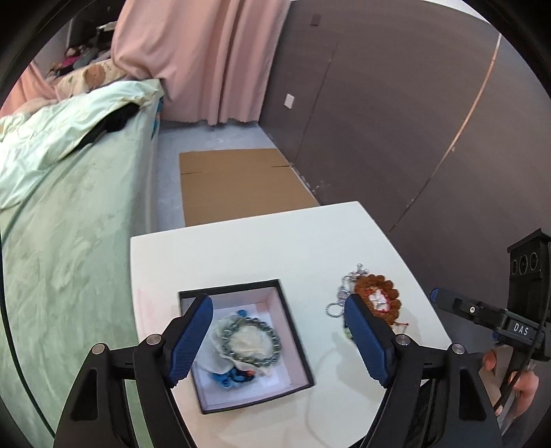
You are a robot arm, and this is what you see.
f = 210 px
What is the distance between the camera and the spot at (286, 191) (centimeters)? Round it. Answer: 113 centimetres
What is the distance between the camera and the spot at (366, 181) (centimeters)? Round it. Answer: 81 centimetres
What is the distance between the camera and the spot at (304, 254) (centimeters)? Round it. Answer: 32 centimetres
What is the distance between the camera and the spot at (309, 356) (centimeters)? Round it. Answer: 23 centimetres
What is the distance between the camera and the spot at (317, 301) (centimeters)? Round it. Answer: 28 centimetres
